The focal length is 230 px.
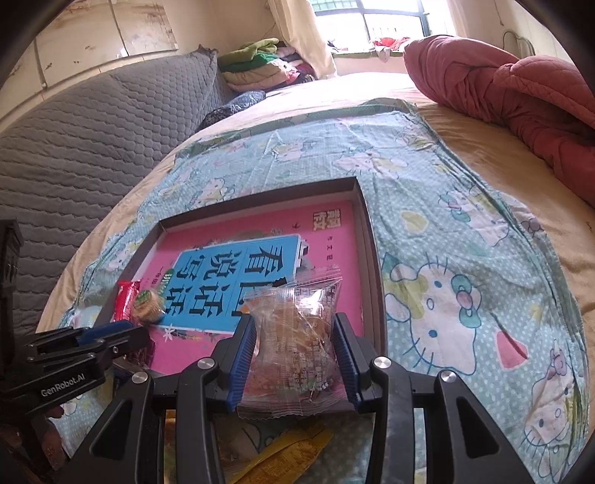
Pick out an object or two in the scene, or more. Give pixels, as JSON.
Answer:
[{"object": "clear-wrapped pastry", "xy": [294, 331]}, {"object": "red quilt", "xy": [513, 89]}]

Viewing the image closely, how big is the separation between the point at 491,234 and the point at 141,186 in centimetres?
83.3

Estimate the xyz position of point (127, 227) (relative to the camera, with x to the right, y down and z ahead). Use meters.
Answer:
(-0.375, -0.075, 0.408)

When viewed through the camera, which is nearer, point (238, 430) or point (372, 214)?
point (238, 430)

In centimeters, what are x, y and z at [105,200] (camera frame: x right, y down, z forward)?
(-63.8, -20.2, 55.1)

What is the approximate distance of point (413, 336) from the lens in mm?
140

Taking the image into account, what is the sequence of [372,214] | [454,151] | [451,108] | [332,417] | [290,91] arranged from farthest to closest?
[290,91] > [451,108] > [454,151] > [372,214] > [332,417]

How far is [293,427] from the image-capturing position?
0.346 ft

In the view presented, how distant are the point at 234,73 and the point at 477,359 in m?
1.995

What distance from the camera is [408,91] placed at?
0.615 m

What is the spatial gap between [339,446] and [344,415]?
0.071ft

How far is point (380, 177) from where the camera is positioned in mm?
280

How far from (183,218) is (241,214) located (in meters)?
0.098

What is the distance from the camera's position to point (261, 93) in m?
1.125

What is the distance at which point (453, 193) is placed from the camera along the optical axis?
226mm

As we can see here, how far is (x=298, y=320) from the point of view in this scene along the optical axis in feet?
0.376

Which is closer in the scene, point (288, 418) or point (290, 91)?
point (288, 418)

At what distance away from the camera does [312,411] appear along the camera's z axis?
3.96 inches
